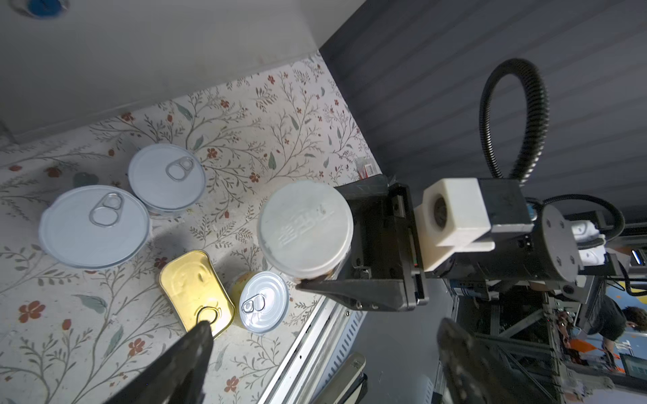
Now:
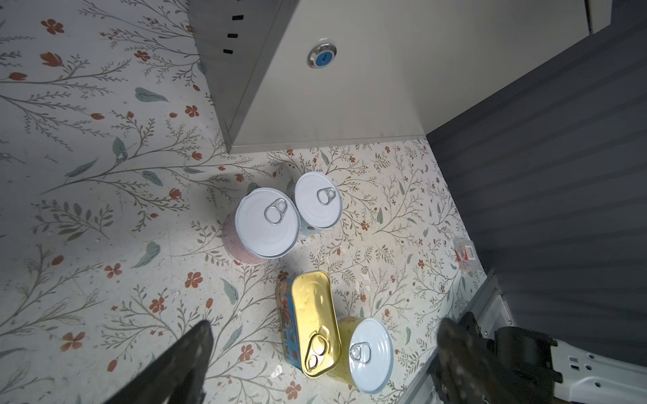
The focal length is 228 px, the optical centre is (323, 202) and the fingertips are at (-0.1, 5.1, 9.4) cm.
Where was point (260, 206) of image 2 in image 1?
[80, 212]
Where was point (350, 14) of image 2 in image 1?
out of view
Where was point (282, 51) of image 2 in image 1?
out of view
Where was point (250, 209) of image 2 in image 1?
[64, 221]
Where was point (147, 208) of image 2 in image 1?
out of view
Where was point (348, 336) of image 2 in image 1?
[238, 297]
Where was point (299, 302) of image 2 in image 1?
[174, 289]
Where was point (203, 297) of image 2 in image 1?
[55, 322]
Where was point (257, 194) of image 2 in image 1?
[69, 199]
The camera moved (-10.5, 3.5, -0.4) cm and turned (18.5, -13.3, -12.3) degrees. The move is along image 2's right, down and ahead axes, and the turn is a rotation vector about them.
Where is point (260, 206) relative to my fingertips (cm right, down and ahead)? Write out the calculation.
In image 1: (80, 212)
Lens distortion: small
With the camera's turn undone = (80, 212) rotated by (-18.5, 13.3, 12.3) degrees = (163, 240)
Disparity in x = 163 - 260 = -97 px
Pixels from centre = 163 - 323 = -160 px
Depth = (focal length * move right - pixels from centre * move ahead) / disparity = (228 * (-10.5) - (-160) * (-0.4)) / (-97) = (-2394 - 64) / (-97) = -2458 / (-97) = 25.3 cm
Right of the camera = (x - centre x) * depth / focal length = (260 - 323) * 25.3 / 228 = -7.0 cm
Down from the camera = (y - centre y) * depth / focal length = (206 - 202) * 25.3 / 228 = 0.4 cm
From the fingertips = (right, down, depth) - fingertips = (-7.0, 0.4, 25.3) - (-0.1, 5.1, 9.4) = (-6.9, -4.7, 15.9) cm
Between the fingers? no
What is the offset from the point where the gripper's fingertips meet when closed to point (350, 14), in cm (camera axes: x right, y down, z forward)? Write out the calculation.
In image 1: out of view, so can't triangulate
Estimated depth ≈ 17.5 cm
Right of the camera ≈ 2.1 cm
Down from the camera ≈ -13.5 cm
From the fingertips = (right, down, depth) - fingertips = (2.1, -13.5, 17.5) - (-0.1, 5.1, 9.4) = (2.2, -18.6, 8.1) cm
Between the fingers? no
